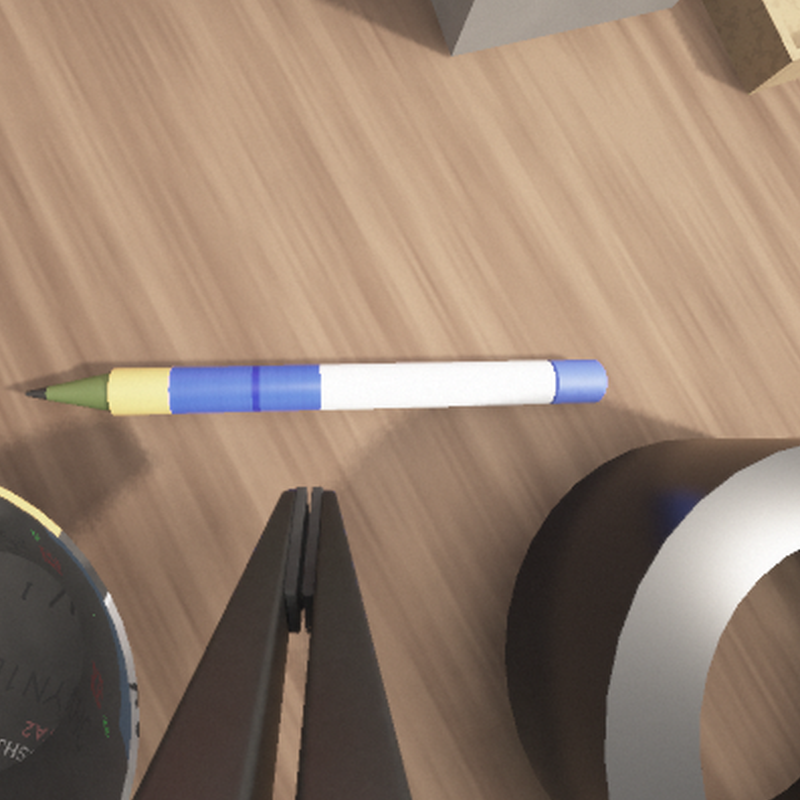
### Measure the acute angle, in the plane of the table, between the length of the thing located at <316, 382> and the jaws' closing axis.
2 deg

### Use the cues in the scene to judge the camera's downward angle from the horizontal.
79 deg

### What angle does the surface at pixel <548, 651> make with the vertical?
0 deg

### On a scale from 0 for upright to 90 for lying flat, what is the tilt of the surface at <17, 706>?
90 deg

